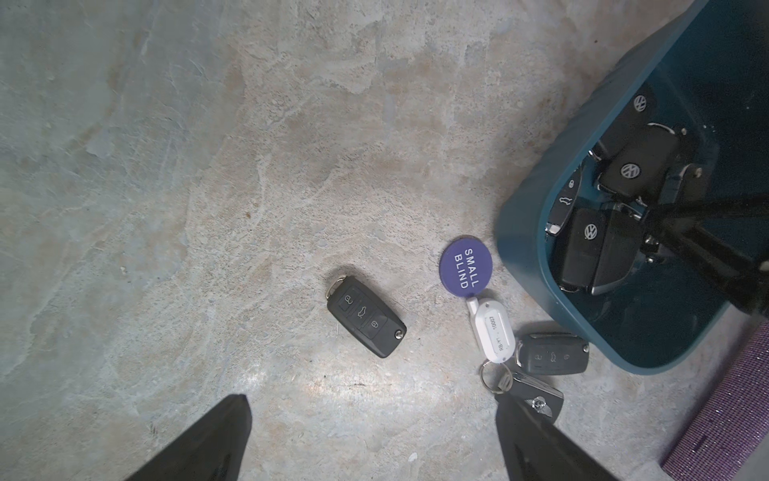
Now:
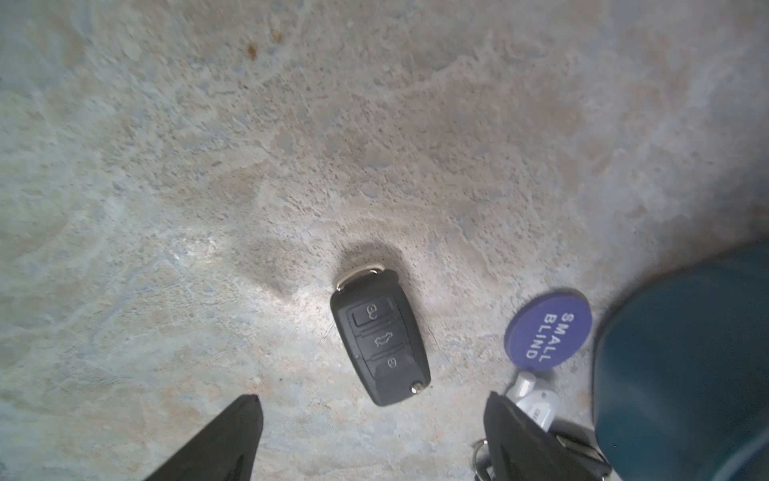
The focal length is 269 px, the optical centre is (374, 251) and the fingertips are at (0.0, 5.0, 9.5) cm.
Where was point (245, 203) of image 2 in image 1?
[268, 279]
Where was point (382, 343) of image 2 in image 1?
[362, 314]
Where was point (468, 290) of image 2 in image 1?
[401, 267]
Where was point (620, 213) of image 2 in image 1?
[454, 185]
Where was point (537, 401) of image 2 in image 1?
[485, 311]
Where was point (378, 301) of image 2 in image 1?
[348, 292]
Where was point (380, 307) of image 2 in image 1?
[351, 295]
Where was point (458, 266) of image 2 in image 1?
[387, 256]
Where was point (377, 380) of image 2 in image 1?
[373, 339]
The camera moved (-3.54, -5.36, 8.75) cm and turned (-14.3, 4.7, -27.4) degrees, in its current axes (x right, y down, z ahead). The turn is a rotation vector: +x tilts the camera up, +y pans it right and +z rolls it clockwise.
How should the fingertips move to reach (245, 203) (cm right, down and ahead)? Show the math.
Match in image 1: (268, 279)
Lens distortion: small, but non-square pixels can throw off triangulation
Depth ~ 10.2 cm
Right of the camera = (x - centre x) * depth / focal length = (245 - 374) * 10.2 / 269 = -4.9 cm
Down from the camera = (y - centre y) * depth / focal length = (203 - 251) * 10.2 / 269 = -1.8 cm
From the fingertips = (right, down, depth) - fingertips = (-4.9, -1.8, 10.2) - (0.0, 5.0, 9.5) = (-4.9, -6.8, 0.7) cm
Between the fingers? no
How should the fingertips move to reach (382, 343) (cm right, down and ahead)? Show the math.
Match in image 1: (362, 314)
Lens distortion: small
Without the rotation = (362, 314) rotated by (14.3, -4.7, 27.4) degrees = (329, 231)
Disparity in y = 231 - 343 = -112 px
Pixels from centre = 231 - 251 = -20 px
Depth = (focal length * move down - pixels from centre * move ahead) / disparity = (269 * (-5.36) - (-20) * 8.75) / (-112) = (-1441.84 - (-175)) / (-112) = -1266.84 / (-112) = 11.3 cm
Right of the camera ~ 0.3 cm
Down from the camera ~ 3.6 cm
From the fingertips = (right, down, depth) - fingertips = (0.3, 3.6, 11.3) - (0.0, 5.0, 9.5) = (0.3, -1.4, 1.8) cm
Between the fingers? no
